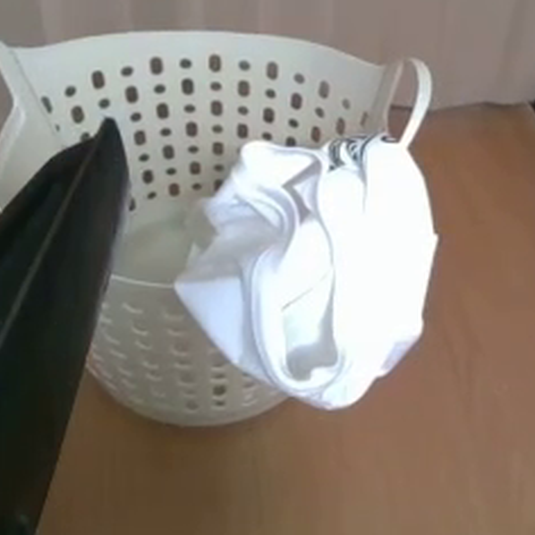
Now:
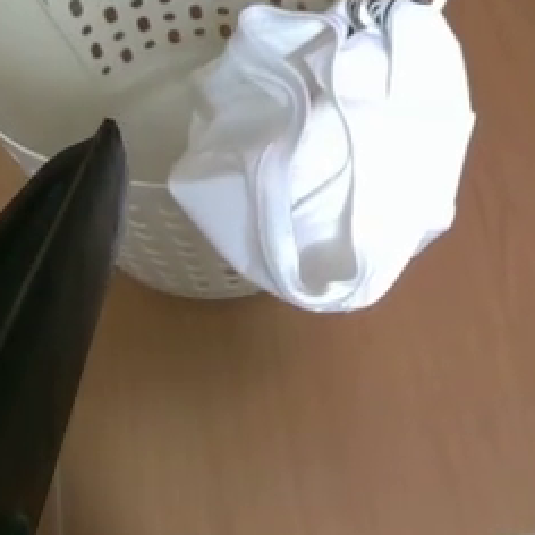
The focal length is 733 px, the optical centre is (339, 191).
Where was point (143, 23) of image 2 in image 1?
[148, 176]
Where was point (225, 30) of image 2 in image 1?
[220, 182]
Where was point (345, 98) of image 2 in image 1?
[329, 218]
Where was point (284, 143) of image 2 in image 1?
[276, 250]
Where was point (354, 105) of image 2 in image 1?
[336, 224]
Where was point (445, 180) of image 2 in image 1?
[413, 291]
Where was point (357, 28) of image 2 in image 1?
[337, 165]
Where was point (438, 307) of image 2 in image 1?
[411, 435]
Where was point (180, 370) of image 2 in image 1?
[163, 494]
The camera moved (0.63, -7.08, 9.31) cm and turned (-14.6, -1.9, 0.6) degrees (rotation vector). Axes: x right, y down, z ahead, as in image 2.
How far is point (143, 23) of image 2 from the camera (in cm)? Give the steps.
In image 1: (148, 176)
Lens distortion: small
Corrected for the turn = (148, 176) rotated by (14.6, 1.9, -0.6) degrees = (166, -13)
Parallax in y = -13 − 23 = -36 px
Pixels from centre = -13 − 191 = -204 px
Depth = (focal length × move down − pixels from centre × move ahead) / parallax = (733 × (-7.08) − (-204) × 9.31) / (-36) = (-5189.64 − (-1899.24)) / (-36) = -3290.4 / (-36) = 91.4 cm
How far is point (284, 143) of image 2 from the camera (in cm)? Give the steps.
In image 1: (276, 250)
Lens distortion: small
Corrected for the turn = (276, 250) rotated by (14.6, 1.9, -0.6) degrees = (300, 62)
Parallax in y = 62 − 143 = -81 px
Pixels from centre = 62 − 191 = -129 px
Depth = (focal length × move down − pixels from centre × move ahead) / parallax = (733 × (-7.08) − (-129) × 9.31) / (-81) = (-5189.64 − (-1200.99)) / (-81) = -3988.65 / (-81) = 49.2 cm
